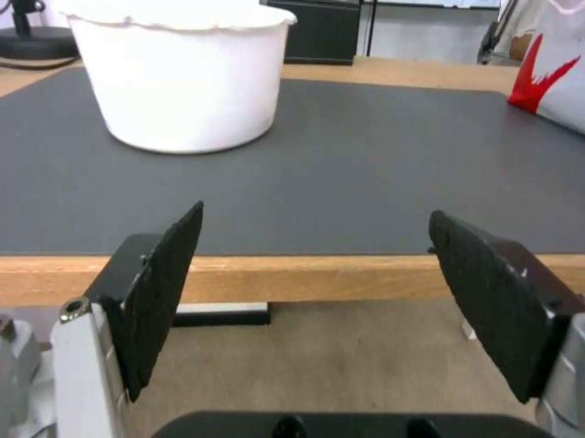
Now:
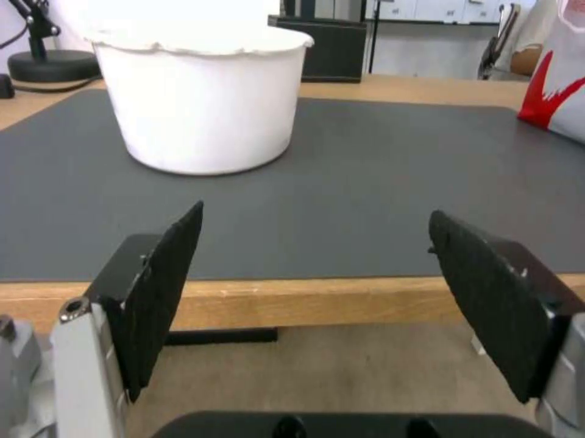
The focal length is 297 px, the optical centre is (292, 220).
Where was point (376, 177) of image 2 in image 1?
[359, 158]
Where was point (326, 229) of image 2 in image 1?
[303, 208]
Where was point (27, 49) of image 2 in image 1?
[11, 25]
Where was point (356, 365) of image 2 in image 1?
[348, 349]
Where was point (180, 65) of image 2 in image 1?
[155, 40]
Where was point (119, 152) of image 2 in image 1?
[99, 131]
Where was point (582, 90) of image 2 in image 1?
[569, 74]
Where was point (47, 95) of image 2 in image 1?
[31, 72]
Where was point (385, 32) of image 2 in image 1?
[383, 15]
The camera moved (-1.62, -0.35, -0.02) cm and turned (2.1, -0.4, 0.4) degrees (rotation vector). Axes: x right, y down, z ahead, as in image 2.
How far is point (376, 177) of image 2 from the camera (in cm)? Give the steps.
Same point in image 1: (359, 158)
Lens distortion: small, but non-square pixels can throw off triangulation
Depth ≈ 29.7 cm
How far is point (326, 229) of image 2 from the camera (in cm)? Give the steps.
Same point in image 1: (303, 208)
Lens distortion: small
With the camera's turn undone = (303, 208) rotated by (-2.1, 0.4, -0.4) degrees = (305, 219)
Parallax in x = 305 − 326 = -21 px
Pixels from centre = 305 − 292 = 13 px
Depth = (focal length × move right − pixels from centre × move ahead) / parallax = (297 × (-1.62) − 13 × (-0.02)) / (-21) = (-481.14 − (-0.26)) / (-21) = -480.88 / (-21) = 22.9 cm
